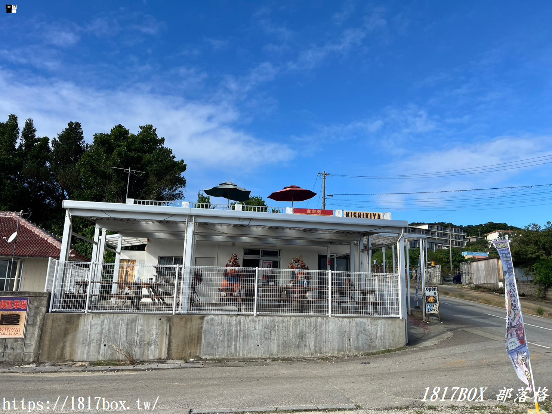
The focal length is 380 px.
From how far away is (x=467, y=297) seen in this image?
25.6 meters

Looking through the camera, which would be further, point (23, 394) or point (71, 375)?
point (71, 375)

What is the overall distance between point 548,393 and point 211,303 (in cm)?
721

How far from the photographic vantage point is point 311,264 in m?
16.0

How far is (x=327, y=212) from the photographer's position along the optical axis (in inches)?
504

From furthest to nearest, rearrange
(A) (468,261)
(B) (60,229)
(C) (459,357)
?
(A) (468,261), (B) (60,229), (C) (459,357)

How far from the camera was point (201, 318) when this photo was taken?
9.74 meters

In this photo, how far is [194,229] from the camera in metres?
12.1

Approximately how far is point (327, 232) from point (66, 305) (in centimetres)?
839

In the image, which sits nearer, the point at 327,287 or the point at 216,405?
the point at 216,405

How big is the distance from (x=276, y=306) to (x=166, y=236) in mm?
6669

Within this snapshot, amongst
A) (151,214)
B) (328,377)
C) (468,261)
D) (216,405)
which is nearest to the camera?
(216,405)

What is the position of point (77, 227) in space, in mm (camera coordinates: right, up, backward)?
(-13400, -1403, -25672)

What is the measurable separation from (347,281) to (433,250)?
3013 inches

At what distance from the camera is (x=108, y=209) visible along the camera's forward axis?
11117 millimetres

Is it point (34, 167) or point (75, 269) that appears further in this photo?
point (34, 167)

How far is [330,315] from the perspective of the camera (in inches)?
402

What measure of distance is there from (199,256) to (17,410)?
31.8 ft

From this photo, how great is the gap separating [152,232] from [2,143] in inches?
847

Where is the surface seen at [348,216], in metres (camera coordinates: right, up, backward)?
(2.40, -0.32, -12.63)

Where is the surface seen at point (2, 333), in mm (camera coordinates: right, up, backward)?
(-6578, -3042, -9125)

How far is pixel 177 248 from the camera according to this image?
15336 millimetres

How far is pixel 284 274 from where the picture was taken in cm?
1023
